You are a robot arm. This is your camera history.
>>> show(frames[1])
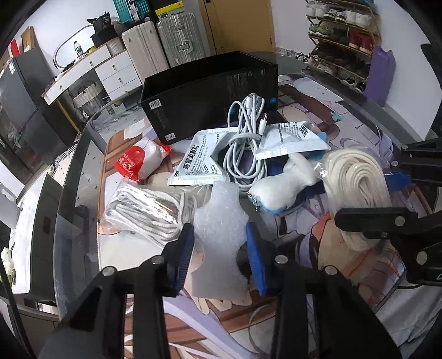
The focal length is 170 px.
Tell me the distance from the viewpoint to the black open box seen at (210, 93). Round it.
18 cm

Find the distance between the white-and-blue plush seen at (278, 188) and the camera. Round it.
13 cm

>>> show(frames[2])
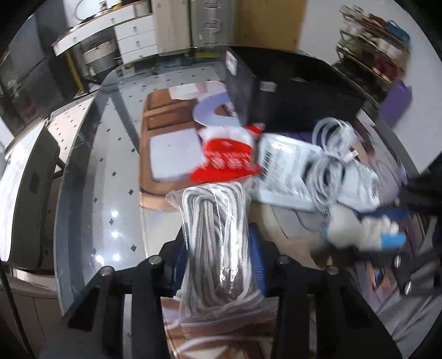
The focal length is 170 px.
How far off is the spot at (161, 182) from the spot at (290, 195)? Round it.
12 cm

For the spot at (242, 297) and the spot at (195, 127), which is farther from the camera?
the spot at (195, 127)

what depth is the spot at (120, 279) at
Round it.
6 cm

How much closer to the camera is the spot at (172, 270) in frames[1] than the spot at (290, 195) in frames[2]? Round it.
8 cm

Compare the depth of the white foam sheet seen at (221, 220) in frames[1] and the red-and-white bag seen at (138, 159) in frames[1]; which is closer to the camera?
the white foam sheet

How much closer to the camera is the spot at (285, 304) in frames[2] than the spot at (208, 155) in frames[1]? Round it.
14 cm

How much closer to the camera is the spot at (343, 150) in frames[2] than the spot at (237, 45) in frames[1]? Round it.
146 cm

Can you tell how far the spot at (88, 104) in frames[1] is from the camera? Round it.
117 cm

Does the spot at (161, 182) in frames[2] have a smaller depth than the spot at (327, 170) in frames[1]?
no

